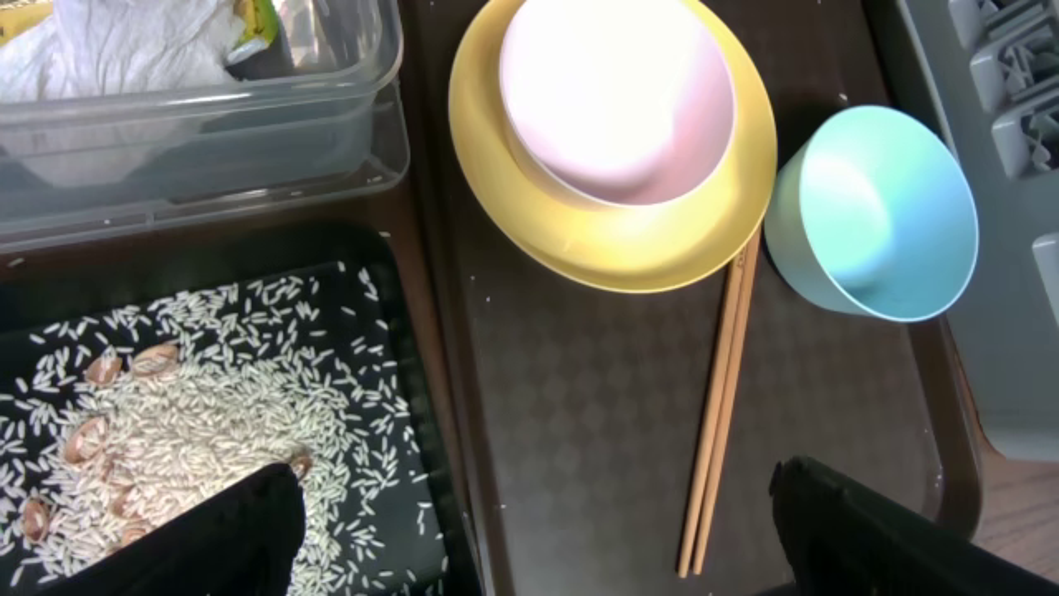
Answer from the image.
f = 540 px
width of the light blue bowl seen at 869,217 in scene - 11.7 cm
